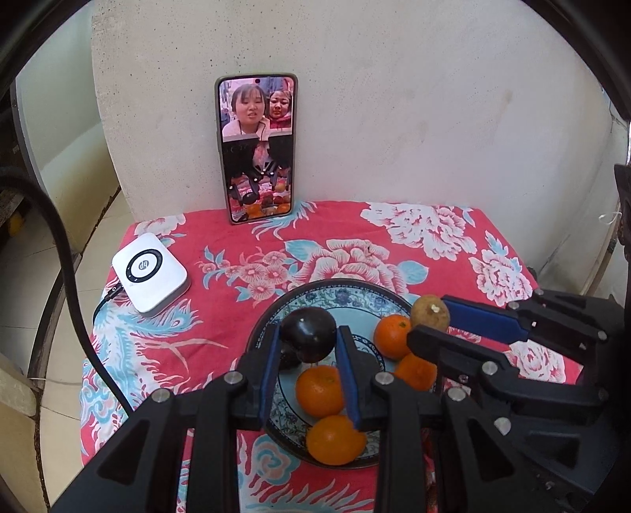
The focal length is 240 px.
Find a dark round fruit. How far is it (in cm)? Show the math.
Pixel: (310, 330)
Opposite edges: (292, 312), (329, 352)
Span in pixels = sqrt((329 - 292)**2 + (352 - 312)**2) = 54 px
Real span ~ 2.7 cm
Depth = focal length * real span / span in pixels = 240 * 2.7 / 54 = 12.0 cm
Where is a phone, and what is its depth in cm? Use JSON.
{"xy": [255, 105], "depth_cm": 18.0}
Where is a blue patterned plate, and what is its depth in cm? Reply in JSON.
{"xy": [355, 303], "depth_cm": 20.1}
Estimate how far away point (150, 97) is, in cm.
15.4
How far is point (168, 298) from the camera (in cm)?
18.2
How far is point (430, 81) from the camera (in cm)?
18.6
